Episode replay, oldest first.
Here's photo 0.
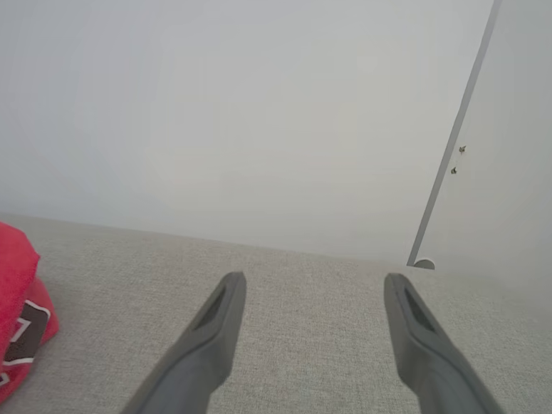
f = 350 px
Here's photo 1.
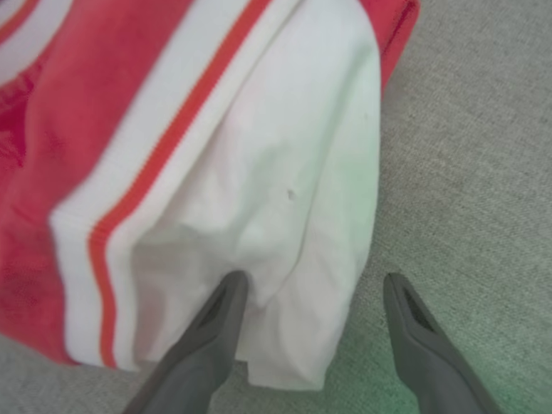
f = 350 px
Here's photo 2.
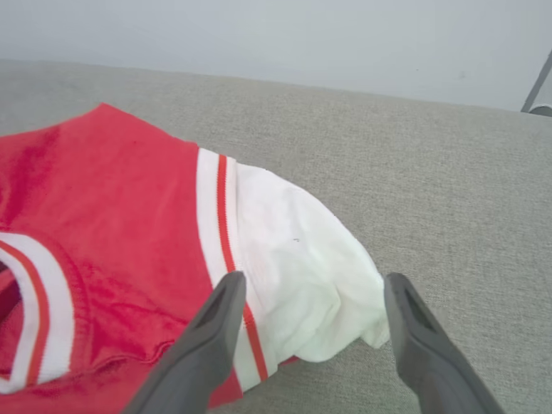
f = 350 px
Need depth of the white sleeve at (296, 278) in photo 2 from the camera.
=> about 13.7 centimeters
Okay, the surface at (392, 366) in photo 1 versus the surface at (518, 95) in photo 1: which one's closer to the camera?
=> the surface at (392, 366) in photo 1
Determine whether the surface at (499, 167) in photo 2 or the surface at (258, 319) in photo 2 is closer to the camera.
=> the surface at (258, 319) in photo 2
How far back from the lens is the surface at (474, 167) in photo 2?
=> about 26.9 centimeters
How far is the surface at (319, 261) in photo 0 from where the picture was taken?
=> about 39.7 centimeters
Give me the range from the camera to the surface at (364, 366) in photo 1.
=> about 9.8 centimeters
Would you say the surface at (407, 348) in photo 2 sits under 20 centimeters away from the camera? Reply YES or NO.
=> YES
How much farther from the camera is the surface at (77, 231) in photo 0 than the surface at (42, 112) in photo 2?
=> 6.3 centimeters
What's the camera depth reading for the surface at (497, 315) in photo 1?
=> about 9.5 centimeters
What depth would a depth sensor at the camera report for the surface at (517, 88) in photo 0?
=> about 51.9 centimeters
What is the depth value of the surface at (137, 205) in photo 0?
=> about 59.5 centimeters
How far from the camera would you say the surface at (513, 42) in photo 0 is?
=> about 49.2 centimeters
